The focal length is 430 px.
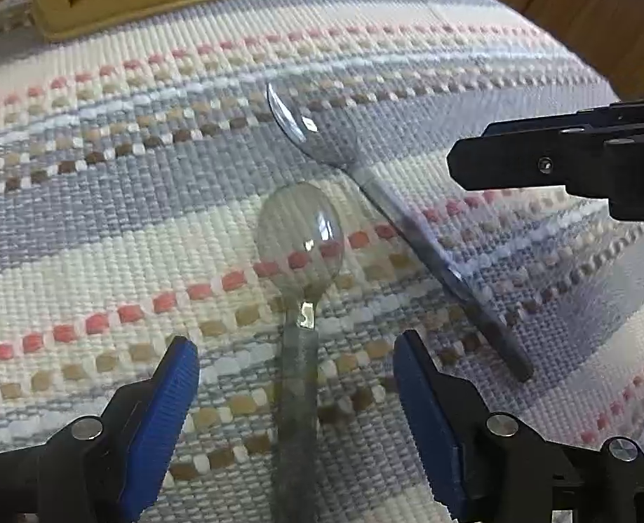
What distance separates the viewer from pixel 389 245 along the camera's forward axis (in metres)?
0.175

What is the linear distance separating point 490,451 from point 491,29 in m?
0.312

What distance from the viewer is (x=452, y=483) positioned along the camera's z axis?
0.071 metres

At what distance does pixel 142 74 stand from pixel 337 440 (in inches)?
7.21

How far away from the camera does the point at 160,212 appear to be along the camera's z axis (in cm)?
15.7

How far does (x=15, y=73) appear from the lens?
0.547ft

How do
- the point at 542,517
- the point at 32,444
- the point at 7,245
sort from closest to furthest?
1. the point at 542,517
2. the point at 32,444
3. the point at 7,245

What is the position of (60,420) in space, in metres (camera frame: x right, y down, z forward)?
(-0.085, 0.054, 0.117)

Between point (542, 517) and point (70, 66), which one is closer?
point (542, 517)

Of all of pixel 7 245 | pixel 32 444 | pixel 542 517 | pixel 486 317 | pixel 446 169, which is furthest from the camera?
pixel 446 169

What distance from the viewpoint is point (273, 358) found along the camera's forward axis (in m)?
0.145

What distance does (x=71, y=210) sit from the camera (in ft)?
0.485

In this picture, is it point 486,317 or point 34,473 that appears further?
point 486,317

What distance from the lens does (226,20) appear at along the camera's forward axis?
0.213 m

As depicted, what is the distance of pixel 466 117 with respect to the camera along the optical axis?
22.3 centimetres

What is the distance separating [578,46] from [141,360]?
3.659 ft

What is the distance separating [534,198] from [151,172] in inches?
7.44

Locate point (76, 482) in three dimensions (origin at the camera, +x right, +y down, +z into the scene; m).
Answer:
(-0.043, 0.040, 0.061)

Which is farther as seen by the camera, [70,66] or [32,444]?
[70,66]

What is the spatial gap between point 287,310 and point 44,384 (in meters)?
0.091

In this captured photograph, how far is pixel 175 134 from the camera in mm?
172

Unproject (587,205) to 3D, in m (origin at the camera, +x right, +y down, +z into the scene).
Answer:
(0.159, -0.031, 0.221)

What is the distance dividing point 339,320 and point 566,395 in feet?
0.367
